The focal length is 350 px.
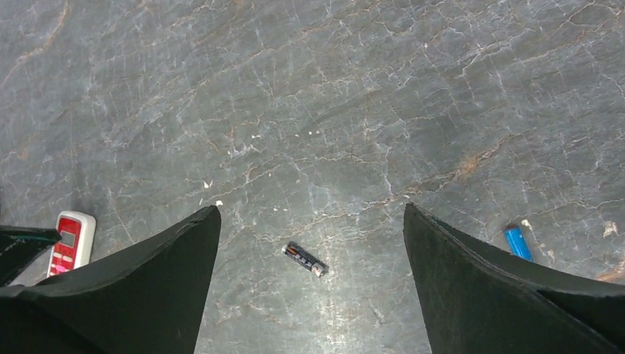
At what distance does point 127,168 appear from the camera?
409 mm

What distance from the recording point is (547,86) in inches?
9.81

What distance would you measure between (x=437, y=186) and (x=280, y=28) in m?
0.21

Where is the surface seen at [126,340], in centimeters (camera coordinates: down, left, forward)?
(3.6, 4.1, 7.6)

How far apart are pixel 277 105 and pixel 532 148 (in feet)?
0.71

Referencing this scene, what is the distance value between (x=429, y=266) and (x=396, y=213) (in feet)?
0.56

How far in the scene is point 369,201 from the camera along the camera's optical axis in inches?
11.56

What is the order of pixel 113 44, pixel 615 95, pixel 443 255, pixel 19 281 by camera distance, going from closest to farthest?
pixel 443 255 → pixel 615 95 → pixel 113 44 → pixel 19 281

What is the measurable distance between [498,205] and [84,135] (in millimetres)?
473

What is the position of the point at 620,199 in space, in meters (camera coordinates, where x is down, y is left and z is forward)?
(0.015, -0.203, 0.228)

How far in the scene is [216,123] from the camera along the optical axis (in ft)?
1.19

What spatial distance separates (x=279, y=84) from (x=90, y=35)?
0.30 metres

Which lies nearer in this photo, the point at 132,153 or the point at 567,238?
the point at 567,238

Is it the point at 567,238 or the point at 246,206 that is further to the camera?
the point at 246,206

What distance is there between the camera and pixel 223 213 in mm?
350

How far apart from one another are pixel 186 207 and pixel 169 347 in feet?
0.94

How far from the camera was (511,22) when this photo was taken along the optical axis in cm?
26.2

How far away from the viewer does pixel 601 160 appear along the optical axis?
234 mm

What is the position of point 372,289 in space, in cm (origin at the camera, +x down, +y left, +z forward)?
(9.1, -4.9, 28.6)

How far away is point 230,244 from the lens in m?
0.34

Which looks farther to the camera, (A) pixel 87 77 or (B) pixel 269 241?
(A) pixel 87 77

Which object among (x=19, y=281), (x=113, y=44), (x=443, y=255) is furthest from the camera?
(x=19, y=281)

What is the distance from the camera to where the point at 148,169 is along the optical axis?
1.299ft
